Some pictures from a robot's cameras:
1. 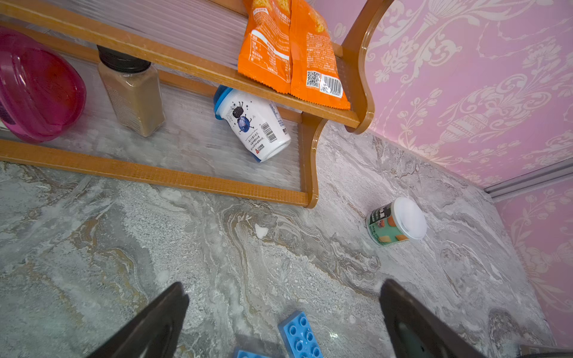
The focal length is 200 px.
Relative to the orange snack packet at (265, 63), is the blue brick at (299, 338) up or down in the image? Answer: Down.
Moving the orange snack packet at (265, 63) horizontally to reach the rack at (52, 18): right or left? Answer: Left.
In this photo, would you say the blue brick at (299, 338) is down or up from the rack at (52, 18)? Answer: Down.
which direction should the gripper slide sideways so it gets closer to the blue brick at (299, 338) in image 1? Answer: Right.
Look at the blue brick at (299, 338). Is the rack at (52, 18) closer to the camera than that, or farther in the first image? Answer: Closer.
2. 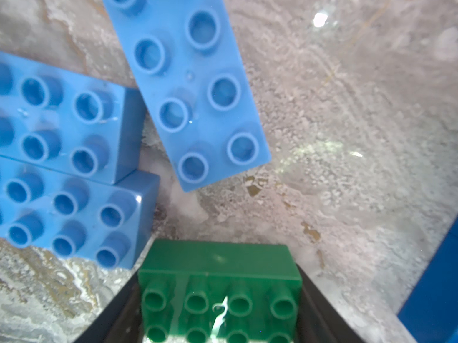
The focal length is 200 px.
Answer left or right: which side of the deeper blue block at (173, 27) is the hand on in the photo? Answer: Right.
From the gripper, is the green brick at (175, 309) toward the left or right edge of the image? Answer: Left.
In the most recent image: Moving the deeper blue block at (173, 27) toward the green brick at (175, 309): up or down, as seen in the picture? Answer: Down.
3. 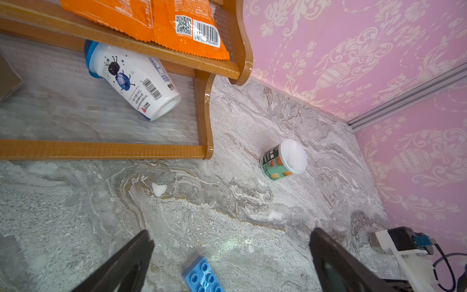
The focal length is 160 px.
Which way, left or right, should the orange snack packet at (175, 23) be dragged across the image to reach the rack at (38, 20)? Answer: Left.
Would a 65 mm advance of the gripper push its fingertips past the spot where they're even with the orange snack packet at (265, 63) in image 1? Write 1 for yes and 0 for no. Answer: 0
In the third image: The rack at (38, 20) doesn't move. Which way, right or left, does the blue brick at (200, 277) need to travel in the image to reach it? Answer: Left.
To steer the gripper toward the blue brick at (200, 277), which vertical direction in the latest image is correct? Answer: Down.
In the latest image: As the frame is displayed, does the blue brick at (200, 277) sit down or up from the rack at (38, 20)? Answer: Down.
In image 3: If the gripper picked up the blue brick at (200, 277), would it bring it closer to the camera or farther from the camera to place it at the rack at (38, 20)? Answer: Closer.
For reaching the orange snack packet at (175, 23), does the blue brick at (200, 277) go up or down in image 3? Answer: Up.
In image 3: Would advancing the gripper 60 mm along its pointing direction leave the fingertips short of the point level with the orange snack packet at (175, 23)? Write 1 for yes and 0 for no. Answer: 1
